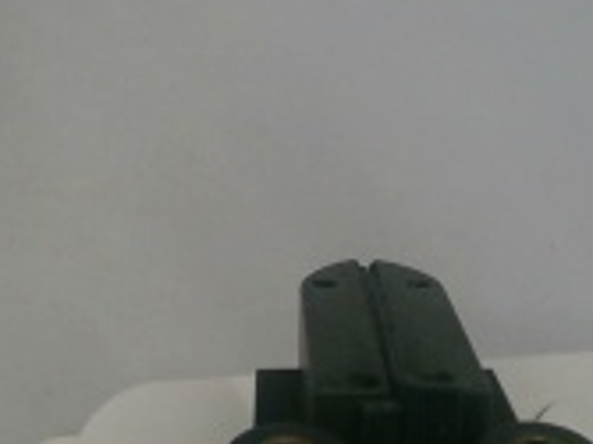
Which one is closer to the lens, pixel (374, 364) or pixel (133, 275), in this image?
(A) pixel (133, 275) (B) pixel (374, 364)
B
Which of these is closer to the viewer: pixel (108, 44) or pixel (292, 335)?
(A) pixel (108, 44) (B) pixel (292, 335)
B
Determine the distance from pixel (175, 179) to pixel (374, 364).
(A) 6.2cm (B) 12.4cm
B
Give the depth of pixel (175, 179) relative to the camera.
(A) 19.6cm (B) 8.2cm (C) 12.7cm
A
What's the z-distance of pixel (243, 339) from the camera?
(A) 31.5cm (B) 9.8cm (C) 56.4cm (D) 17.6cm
D
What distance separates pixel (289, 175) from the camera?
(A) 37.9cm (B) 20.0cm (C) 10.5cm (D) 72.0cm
B
